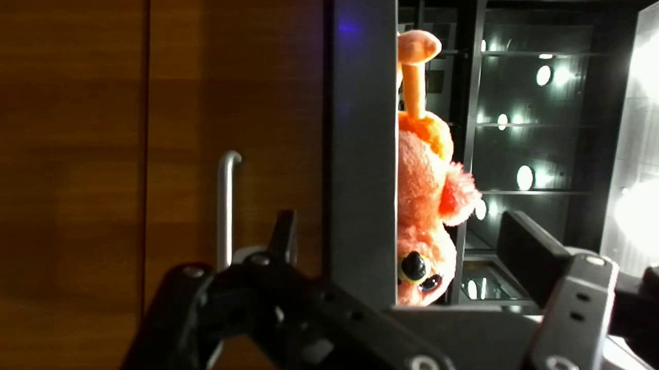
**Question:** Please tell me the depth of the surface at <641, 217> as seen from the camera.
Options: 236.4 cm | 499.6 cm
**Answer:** 499.6 cm

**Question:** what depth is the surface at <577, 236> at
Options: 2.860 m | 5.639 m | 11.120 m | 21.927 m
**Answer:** 5.639 m

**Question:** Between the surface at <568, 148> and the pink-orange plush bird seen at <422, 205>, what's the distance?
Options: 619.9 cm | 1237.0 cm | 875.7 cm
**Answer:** 619.9 cm

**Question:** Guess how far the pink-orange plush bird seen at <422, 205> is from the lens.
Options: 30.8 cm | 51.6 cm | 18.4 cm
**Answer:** 30.8 cm

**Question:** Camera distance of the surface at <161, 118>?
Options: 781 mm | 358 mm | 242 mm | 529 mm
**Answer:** 242 mm

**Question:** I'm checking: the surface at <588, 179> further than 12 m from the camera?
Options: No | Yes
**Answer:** No

